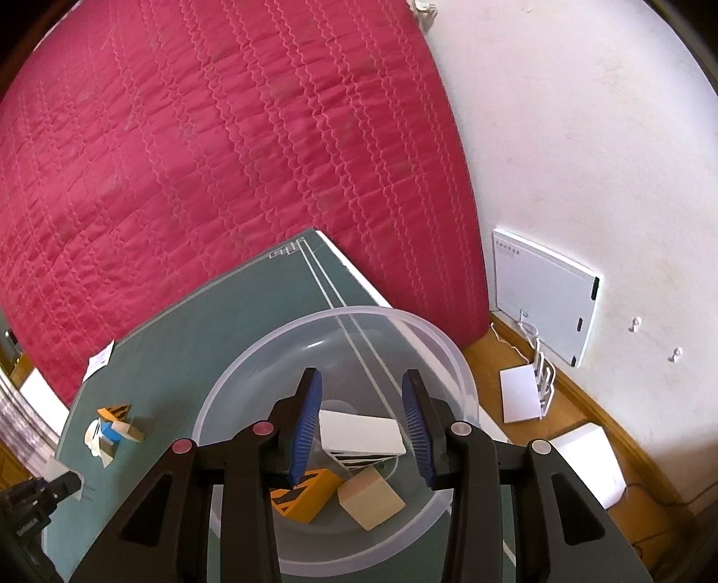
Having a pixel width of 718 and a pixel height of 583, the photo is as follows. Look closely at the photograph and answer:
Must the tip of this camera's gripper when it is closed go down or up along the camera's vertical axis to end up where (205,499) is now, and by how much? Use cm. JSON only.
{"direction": "down", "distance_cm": 2.1}

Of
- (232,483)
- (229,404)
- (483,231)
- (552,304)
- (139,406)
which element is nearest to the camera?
(232,483)

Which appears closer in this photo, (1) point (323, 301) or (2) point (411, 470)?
(2) point (411, 470)

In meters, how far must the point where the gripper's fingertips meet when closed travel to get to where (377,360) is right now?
0.12

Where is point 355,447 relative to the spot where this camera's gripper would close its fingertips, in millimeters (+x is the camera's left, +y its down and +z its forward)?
(4, 50, 26)

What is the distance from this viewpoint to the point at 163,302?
596mm

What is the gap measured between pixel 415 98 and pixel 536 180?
383 mm

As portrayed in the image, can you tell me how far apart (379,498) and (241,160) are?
662 millimetres

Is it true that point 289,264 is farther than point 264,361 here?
Yes

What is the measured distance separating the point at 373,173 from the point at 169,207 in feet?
1.68

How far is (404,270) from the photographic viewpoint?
79.7cm

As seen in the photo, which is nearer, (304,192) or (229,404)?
(229,404)

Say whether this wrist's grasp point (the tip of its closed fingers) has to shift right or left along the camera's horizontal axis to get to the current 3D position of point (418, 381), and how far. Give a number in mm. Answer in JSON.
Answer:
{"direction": "right", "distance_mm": 22}

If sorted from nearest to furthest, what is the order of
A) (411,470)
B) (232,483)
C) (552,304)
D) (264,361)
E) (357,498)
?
(232,483) → (357,498) → (411,470) → (264,361) → (552,304)

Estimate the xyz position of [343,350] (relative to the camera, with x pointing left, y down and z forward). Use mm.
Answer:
(16, 43, 269)

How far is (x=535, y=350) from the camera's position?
0.81 m

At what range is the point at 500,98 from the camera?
0.47 metres

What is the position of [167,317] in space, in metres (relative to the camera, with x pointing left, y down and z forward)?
(0.438, 0.027, 0.523)

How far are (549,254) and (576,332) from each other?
234mm

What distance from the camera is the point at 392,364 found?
23.7 centimetres

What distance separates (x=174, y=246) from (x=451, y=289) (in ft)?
2.75

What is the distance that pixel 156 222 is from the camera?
1.697 ft

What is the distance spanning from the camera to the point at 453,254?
841mm

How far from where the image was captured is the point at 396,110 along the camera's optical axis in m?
0.59

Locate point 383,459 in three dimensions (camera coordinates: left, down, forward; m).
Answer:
(-0.015, 0.102, 0.164)

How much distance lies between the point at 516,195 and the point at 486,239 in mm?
238

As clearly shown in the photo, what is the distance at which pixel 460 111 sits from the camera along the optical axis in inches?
24.49
